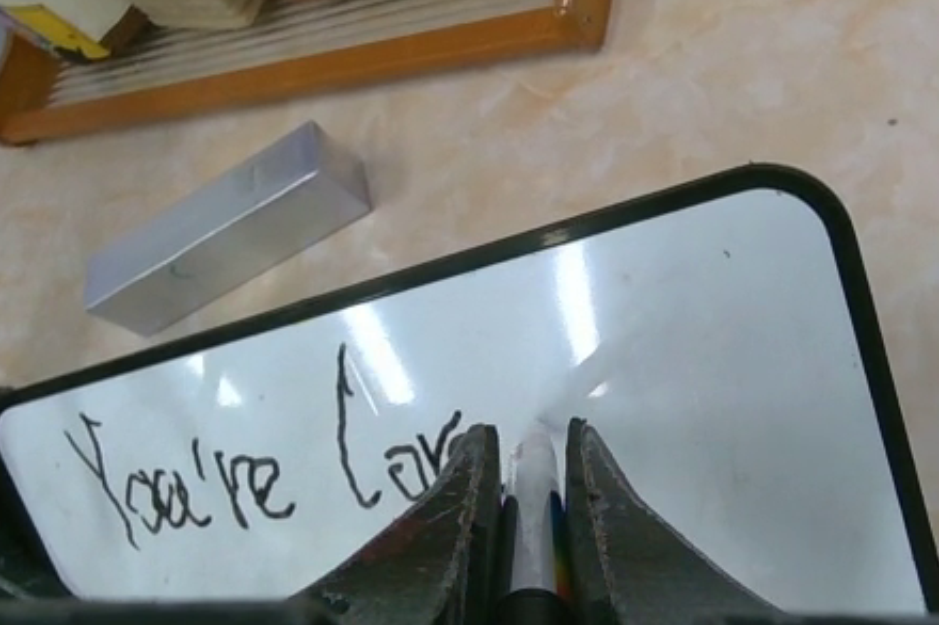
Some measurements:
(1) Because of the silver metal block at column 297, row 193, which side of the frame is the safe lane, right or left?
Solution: right
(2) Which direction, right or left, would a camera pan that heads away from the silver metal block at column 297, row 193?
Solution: right
